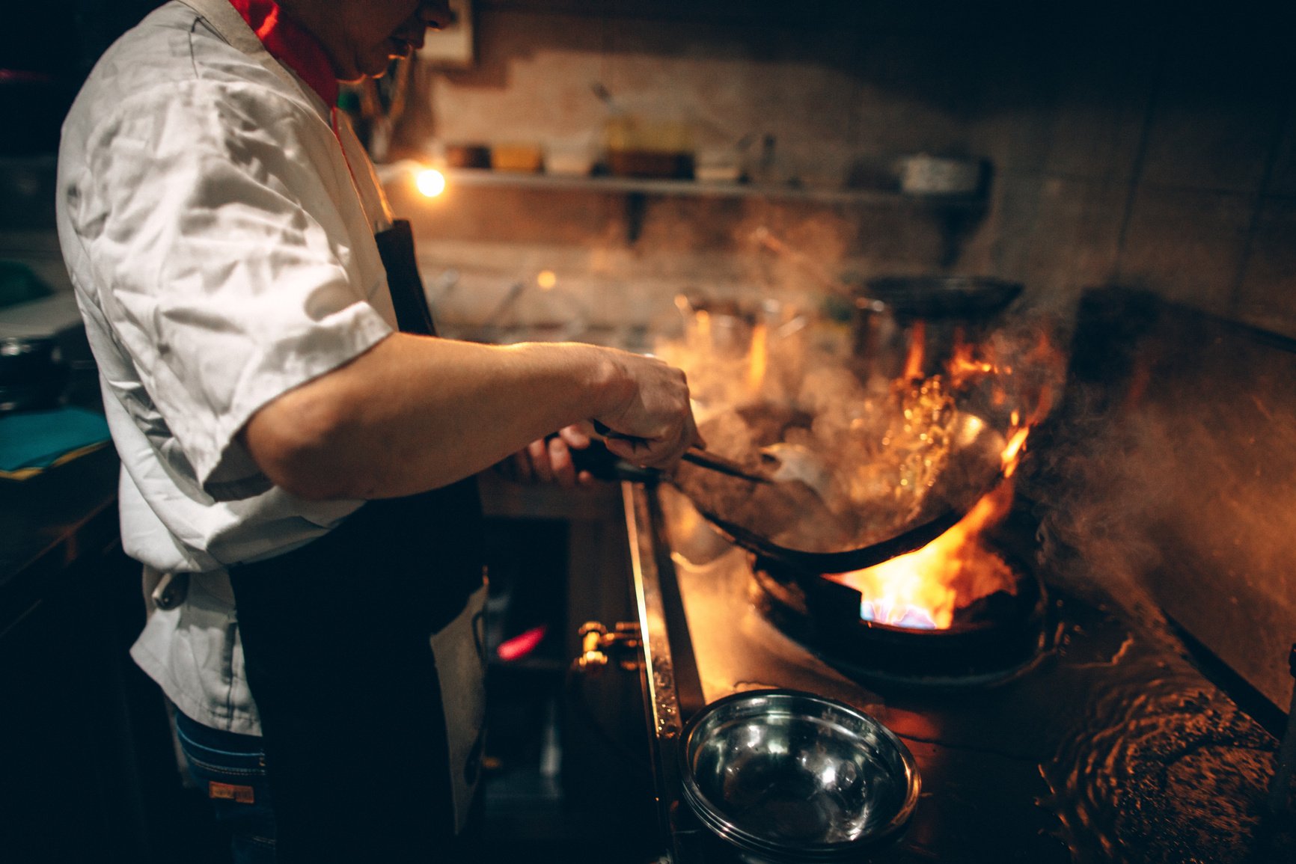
sensor-to-metal shelf at (699, 188) distance ... 4.9 ft
range to the metal pot at (923, 320) ... 3.9 ft
farther of the white container at (938, 175) and the frying pan at (807, 513) ... the white container
the spot at pixel (867, 138) camera distance ... 5.4 ft
the spot at pixel (720, 106) camera range ... 5.4 ft
range the white container at (938, 175) to the metal pot at (923, 320) ... 1.5 ft
